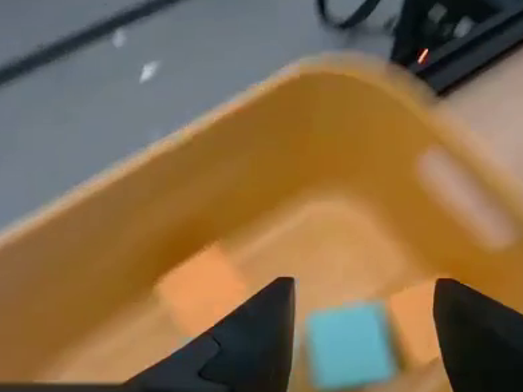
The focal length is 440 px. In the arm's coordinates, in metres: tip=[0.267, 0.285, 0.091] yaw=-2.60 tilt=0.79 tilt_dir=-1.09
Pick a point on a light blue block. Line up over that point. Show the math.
Light blue block: at (351, 345)
Spot straight below the gripper: (340, 349)
Gap right in the image ≈ 0.005 m
Gap up in the image ≈ 0.002 m
Image right, in the arm's axes = (cos(yaw), sin(yaw)) = (cos(-2.60), sin(-2.60)) = (-0.857, -0.516)
Image up, in the arm's axes = (-sin(yaw), cos(yaw)) = (0.516, -0.857)
Move = gap right · image right + gap up · image up = 0.005 · (-0.857, -0.516) + 0.002 · (0.516, -0.857) = (-0.003, -0.004) m
New position = tip + move = (0.267, 0.285) + (-0.003, -0.004) = (0.264, 0.281) m
Length of the move = √((-0.003)² + (-0.004)²) = 0.005 m
Already lined up (within 0.02 m)? 0.005 < 0.02, so yes
